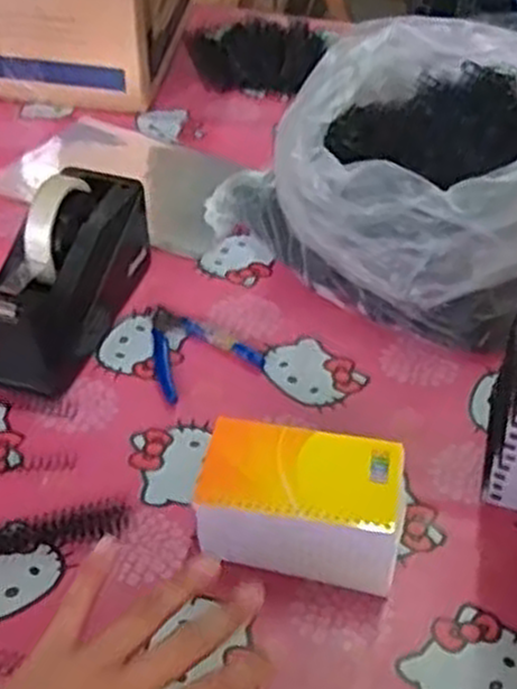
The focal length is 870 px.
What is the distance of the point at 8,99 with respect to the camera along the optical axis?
1110mm

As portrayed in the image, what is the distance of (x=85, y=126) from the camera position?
106.9 centimetres

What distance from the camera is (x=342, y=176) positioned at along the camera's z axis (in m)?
0.748

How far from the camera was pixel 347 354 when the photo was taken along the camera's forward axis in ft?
2.493

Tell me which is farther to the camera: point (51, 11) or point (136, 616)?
point (51, 11)

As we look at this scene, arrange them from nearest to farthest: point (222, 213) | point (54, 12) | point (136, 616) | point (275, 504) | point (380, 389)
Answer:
point (136, 616)
point (275, 504)
point (380, 389)
point (222, 213)
point (54, 12)

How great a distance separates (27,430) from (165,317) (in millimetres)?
169

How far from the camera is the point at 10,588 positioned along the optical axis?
57.5cm

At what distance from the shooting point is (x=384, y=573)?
574 millimetres

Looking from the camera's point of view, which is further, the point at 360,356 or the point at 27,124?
the point at 27,124

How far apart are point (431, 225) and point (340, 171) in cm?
9.0

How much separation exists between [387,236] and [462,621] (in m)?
0.336

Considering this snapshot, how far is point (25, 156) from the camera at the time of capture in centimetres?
104.3

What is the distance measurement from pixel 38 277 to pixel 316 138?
29.1 centimetres

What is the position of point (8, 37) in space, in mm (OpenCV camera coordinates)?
(-292, -357, 1072)

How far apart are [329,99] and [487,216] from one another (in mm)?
226

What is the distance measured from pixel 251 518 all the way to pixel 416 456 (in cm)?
17.8

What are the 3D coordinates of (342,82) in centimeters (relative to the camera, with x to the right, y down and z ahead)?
(8.2, -25.2, 86.6)

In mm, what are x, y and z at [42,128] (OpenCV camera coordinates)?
(-257, -255, 1077)

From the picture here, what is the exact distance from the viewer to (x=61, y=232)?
723mm

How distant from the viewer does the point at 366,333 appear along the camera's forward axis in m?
0.782

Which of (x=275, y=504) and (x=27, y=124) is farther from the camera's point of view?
(x=27, y=124)

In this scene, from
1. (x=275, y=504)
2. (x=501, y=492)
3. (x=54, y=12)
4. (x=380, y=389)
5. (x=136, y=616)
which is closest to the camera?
(x=136, y=616)
